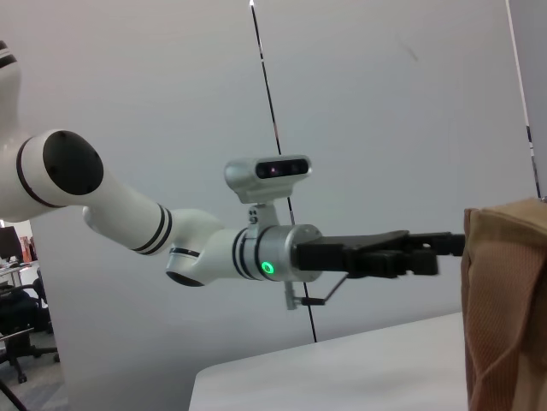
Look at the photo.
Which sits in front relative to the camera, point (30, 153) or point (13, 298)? Point (30, 153) sits closer.
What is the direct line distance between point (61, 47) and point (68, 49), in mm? 11 mm
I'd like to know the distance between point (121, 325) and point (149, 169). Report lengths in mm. About 246 mm apart.
